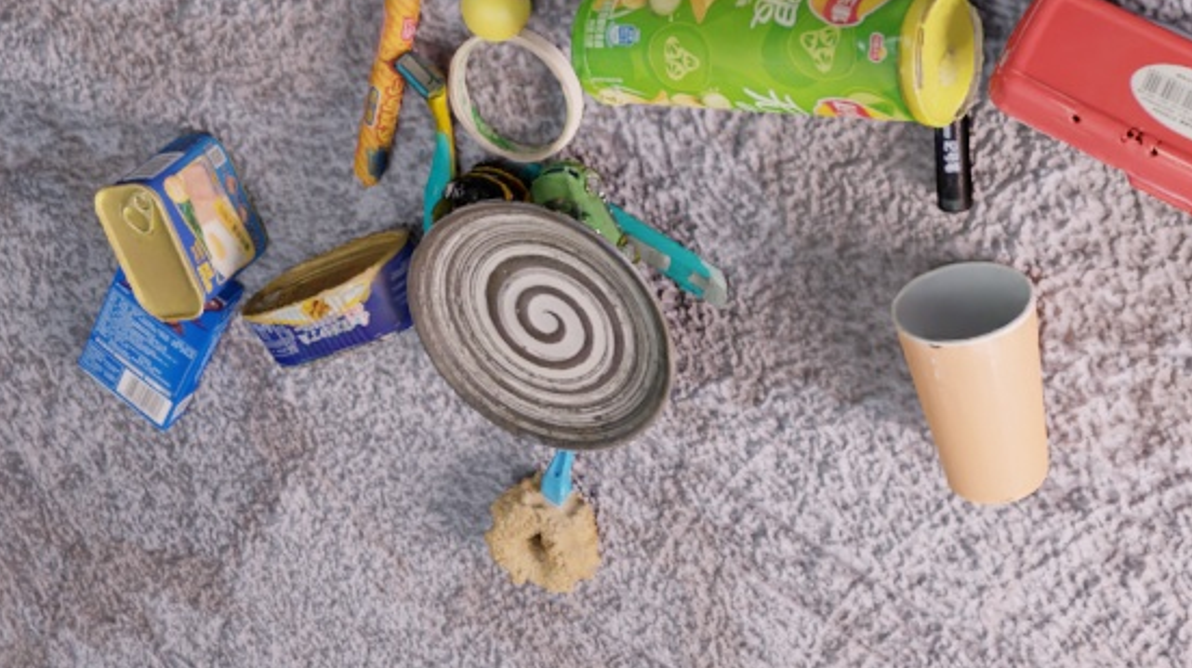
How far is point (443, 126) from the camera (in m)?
1.22
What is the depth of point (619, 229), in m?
1.20
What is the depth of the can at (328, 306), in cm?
130.2
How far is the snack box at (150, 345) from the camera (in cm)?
143.4
